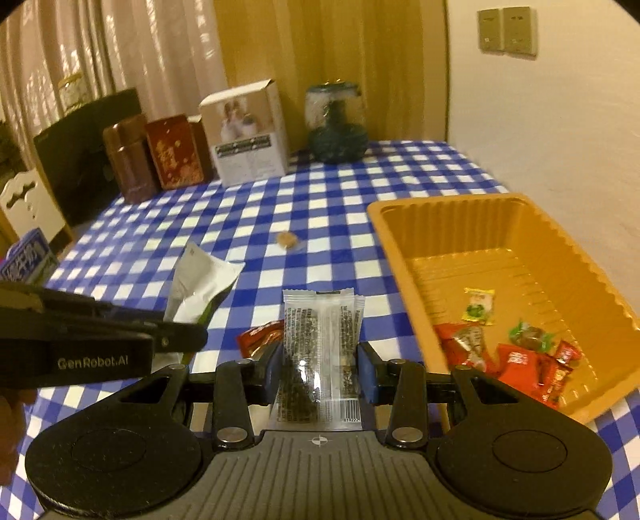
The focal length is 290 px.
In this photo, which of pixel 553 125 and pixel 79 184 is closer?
pixel 553 125

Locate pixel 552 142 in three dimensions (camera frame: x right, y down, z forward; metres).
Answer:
(0.342, -0.195, 0.303)

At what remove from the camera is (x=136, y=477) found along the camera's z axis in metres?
0.04

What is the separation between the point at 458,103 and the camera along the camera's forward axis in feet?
1.82

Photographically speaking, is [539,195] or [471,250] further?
[539,195]

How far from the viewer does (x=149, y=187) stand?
58.5 centimetres

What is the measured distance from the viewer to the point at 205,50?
108.7 cm

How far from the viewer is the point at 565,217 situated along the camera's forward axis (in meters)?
0.31

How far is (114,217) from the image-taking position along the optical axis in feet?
1.84

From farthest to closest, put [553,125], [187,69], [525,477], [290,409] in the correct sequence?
[187,69] > [553,125] > [290,409] > [525,477]

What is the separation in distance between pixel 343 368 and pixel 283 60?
649mm

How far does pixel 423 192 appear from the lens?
0.46m

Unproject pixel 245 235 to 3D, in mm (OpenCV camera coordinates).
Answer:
(-107, -61, 426)

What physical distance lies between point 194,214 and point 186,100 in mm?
1207

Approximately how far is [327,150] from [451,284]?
388 millimetres

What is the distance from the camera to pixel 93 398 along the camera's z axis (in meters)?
0.23

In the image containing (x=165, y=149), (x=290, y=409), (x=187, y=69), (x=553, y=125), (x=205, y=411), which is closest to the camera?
(x=290, y=409)

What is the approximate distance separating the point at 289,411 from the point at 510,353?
0.630ft

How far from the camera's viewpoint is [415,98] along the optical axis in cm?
59.1

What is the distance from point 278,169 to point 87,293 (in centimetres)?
41.5

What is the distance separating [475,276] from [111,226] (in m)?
0.66

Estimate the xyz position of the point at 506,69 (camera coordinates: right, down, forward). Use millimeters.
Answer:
(325, -359, 346)
